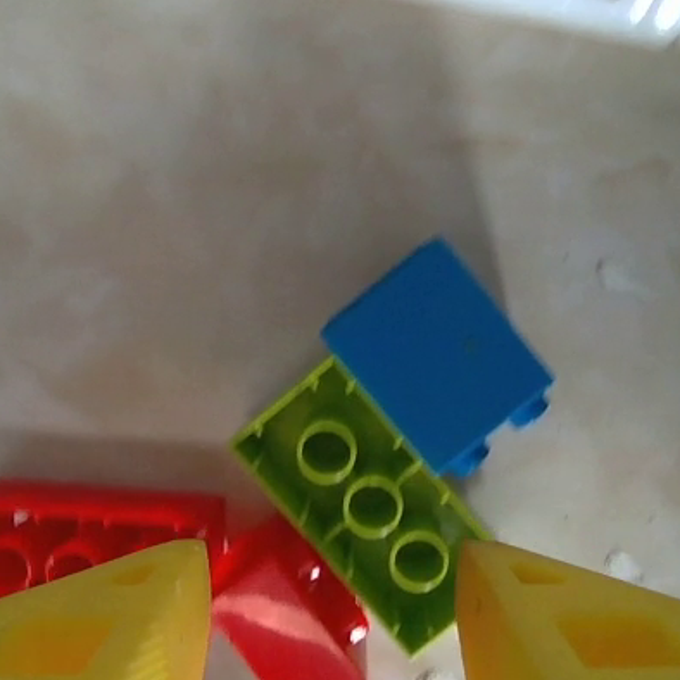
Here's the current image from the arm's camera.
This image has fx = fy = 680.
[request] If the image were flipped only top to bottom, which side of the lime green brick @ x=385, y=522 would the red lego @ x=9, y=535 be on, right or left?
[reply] Left
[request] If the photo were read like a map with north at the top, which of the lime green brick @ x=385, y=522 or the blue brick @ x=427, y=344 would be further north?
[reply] The blue brick
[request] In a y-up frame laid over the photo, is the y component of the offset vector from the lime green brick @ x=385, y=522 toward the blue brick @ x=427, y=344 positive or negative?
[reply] Positive
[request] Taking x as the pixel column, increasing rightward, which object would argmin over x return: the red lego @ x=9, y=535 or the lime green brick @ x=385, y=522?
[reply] The red lego
